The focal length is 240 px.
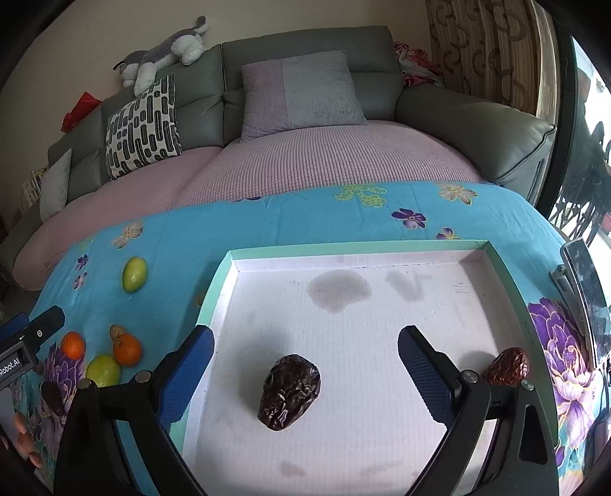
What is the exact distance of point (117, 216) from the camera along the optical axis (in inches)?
17.87

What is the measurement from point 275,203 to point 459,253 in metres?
0.259

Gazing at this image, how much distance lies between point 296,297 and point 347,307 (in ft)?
0.159

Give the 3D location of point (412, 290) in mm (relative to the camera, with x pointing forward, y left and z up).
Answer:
(204, -103, -26)

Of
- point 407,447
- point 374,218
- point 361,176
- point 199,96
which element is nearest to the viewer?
point 407,447

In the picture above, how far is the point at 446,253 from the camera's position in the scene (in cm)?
21.3

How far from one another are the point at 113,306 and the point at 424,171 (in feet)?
1.858

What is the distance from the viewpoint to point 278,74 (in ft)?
1.926

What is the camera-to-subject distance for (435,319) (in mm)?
179

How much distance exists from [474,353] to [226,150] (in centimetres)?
76.3

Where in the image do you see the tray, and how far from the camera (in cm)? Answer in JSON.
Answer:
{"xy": [223, 282], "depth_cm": 21.8}

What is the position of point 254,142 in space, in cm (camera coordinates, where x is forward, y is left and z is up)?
(60.7, 14.3, 34.9)

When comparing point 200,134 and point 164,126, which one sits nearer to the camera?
point 164,126

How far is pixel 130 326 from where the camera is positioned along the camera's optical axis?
21.3cm

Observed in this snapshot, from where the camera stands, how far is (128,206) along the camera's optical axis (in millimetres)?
476

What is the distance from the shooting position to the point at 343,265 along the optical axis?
232mm

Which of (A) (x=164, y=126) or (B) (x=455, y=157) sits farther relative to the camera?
(A) (x=164, y=126)

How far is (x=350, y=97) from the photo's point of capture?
1.937 ft
